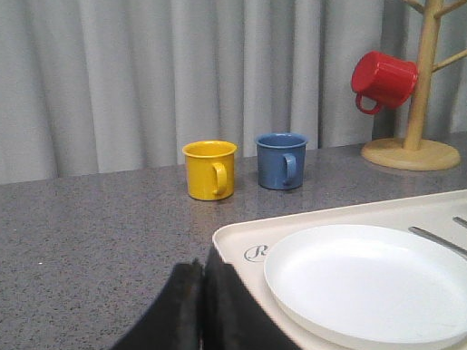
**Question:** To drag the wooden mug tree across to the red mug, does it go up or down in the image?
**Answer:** Up.

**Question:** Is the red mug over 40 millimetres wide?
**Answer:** Yes.

